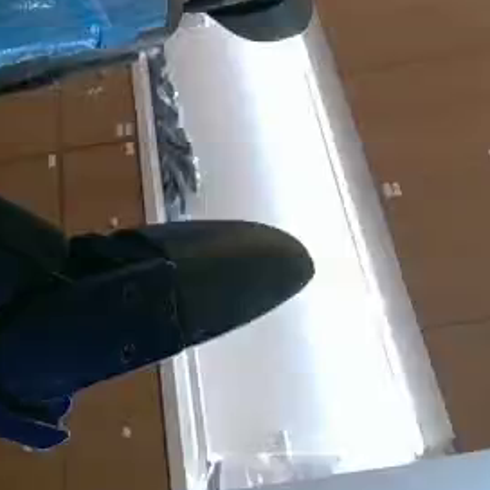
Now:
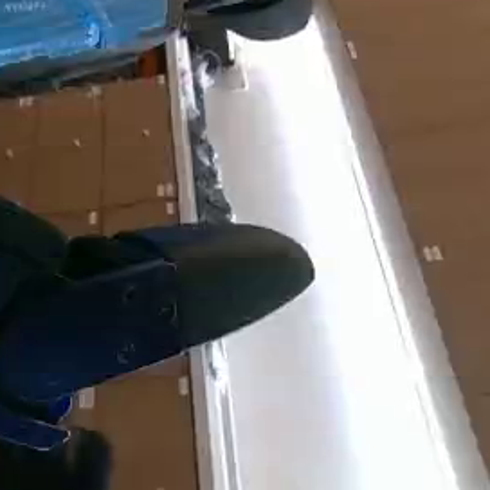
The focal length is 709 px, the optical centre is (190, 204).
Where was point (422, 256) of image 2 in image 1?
[382, 192]
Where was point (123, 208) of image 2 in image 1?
[82, 149]
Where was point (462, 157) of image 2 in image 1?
[422, 93]
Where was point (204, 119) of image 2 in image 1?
[164, 57]
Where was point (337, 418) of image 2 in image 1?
[300, 353]
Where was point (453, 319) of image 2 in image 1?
[412, 254]
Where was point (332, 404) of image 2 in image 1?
[295, 340]
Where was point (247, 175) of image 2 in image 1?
[208, 114]
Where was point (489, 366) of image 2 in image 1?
[446, 299]
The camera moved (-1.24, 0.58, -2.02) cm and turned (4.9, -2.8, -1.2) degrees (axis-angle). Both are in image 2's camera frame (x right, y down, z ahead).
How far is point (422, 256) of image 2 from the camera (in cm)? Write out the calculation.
In image 1: (382, 192)
Lens distortion: small
Corrected for the turn = (382, 192) rotated by (-4.9, 2.8, 1.2) degrees = (420, 257)
Parallax in x = 420 - 422 = -2 px, too small to triangulate
Estimated depth ≈ 215.2 cm
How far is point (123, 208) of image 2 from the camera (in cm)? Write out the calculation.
In image 1: (82, 149)
Lens distortion: small
Corrected for the turn = (82, 149) rotated by (-4.9, 2.8, 1.2) degrees = (118, 208)
Parallax in x = 118 - 123 = -5 px, too small to triangulate
Estimated depth ≈ 236.2 cm
